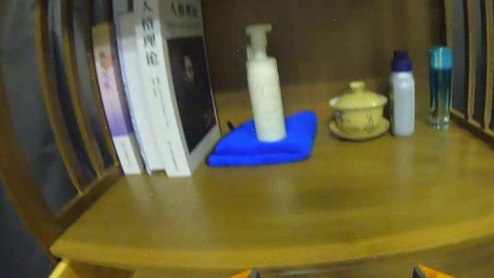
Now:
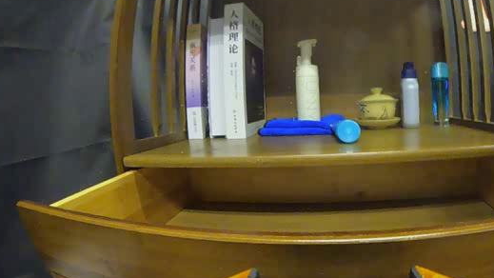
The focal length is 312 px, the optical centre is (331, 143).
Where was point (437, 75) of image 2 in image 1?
[437, 65]
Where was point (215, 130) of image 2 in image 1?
[152, 164]
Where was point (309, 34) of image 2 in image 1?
[263, 13]
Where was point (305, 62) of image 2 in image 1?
[258, 56]
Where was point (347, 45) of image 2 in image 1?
[316, 20]
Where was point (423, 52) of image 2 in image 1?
[416, 26]
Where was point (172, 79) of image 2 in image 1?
[82, 110]
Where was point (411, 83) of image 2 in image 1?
[405, 79]
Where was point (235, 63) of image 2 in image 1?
[158, 78]
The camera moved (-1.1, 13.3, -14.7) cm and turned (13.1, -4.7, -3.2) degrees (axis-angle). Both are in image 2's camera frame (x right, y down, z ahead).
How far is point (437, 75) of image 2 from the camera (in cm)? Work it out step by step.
Same point in image 1: (437, 65)
Lens distortion: too large to triangulate
Estimated depth: about 58.3 cm
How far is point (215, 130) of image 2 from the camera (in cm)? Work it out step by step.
Same point in image 1: (152, 164)
Lens distortion: too large to triangulate
Estimated depth: about 52.4 cm
